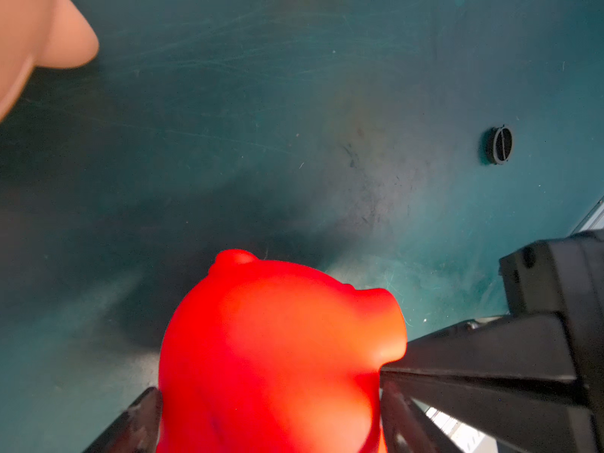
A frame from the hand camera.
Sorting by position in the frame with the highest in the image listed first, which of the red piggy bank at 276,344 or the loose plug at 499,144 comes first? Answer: the loose plug
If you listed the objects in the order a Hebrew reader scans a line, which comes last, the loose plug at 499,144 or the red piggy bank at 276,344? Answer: the red piggy bank
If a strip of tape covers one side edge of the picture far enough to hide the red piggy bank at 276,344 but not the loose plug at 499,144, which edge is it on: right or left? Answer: left
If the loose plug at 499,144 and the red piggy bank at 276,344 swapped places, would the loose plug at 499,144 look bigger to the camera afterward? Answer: yes
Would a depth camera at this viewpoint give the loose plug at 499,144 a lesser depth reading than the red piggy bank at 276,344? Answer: no
